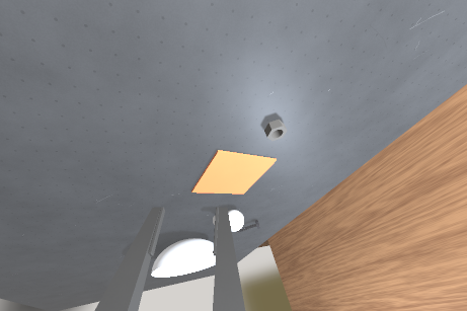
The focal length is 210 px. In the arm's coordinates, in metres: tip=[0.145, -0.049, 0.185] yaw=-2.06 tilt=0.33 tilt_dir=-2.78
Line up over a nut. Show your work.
Nut: pixel (273, 127)
Going straight down, the gripper lands at: (174, 114)
Error right in the image ≈ 0.092 m
Error up in the image ≈ -0.030 m
Image right, in the arm's axes = (cos(yaw), sin(yaw)) = (cos(-2.06), sin(-2.06)) = (-0.470, -0.883)
Image up, in the arm's axes = (-sin(yaw), cos(yaw)) = (0.883, -0.470)
Move = error right * image right + error up * image up = 0.092 * (-0.470, -0.883) + (-0.030) * (0.883, -0.470) = (-0.070, -0.067) m
Goal = tip + move = (0.145, -0.049) + (-0.070, -0.067) = (0.075, -0.116) m
Length of the move = sqrt((-0.070)^2 + (-0.067)^2) = 0.097 m
Lined up already (within 0.02 m)? 0.097 >= 0.02, so no
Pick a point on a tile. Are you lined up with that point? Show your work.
Tile: pixel (232, 172)
Going straight down, the gripper lands at: (174, 114)
Error right in the image ≈ 0.051 m
Error up in the image ≈ -0.107 m
Image right, in the arm's axes = (cos(yaw), sin(yaw)) = (cos(-2.06), sin(-2.06)) = (-0.470, -0.883)
Image up, in the arm's axes = (-sin(yaw), cos(yaw)) = (0.883, -0.470)
Move = error right * image right + error up * image up = 0.051 * (-0.470, -0.883) + (-0.107) * (0.883, -0.470) = (-0.118, 0.005) m
Goal = tip + move = (0.145, -0.049) + (-0.118, 0.005) = (0.027, -0.044) m
Length of the move = sqrt((-0.118)^2 + 0.005^2) = 0.118 m
Lined up (within 0.02 m)? 0.118 >= 0.02, so no
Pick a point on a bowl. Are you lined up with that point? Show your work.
Bowl: pixel (184, 252)
Going straight down, the gripper lands at: (174, 114)
Error right in the image ≈ -0.053 m, ignoring height (the point only appears right of the landing spot because of the viewpoint)
Error up in the image ≈ -0.294 m
Image right, in the arm's axes = (cos(yaw), sin(yaw)) = (cos(-2.06), sin(-2.06)) = (-0.470, -0.883)
Image up, in the arm's axes = (-sin(yaw), cos(yaw)) = (0.883, -0.470)
Move = error right * image right + error up * image up = -0.053 * (-0.470, -0.883) + (-0.294) * (0.883, -0.470) = (-0.235, 0.185) m
Goal = tip + move = (0.145, -0.049) + (-0.235, 0.185) = (-0.090, 0.136) m
Length of the move = sqrt((-0.235)^2 + 0.185^2) = 0.299 m
Lined up (within 0.02 m)? 0.299 >= 0.02, so no
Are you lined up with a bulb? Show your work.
Bulb: pixel (234, 220)
Going straight down, the gripper lands at: (174, 114)
Error right in the image ≈ 0.048 m
Error up in the image ≈ -0.220 m
Image right, in the arm's axes = (cos(yaw), sin(yaw)) = (cos(-2.06), sin(-2.06)) = (-0.470, -0.883)
Image up, in the arm's axes = (-sin(yaw), cos(yaw)) = (0.883, -0.470)
Move = error right * image right + error up * image up = 0.048 * (-0.470, -0.883) + (-0.220) * (0.883, -0.470) = (-0.217, 0.061) m
Goal = tip + move = (0.145, -0.049) + (-0.217, 0.061) = (-0.072, 0.012) m
Length of the move = sqrt((-0.217)^2 + 0.061^2) = 0.225 m
Lined up (within 0.02 m)? 0.225 >= 0.02, so no
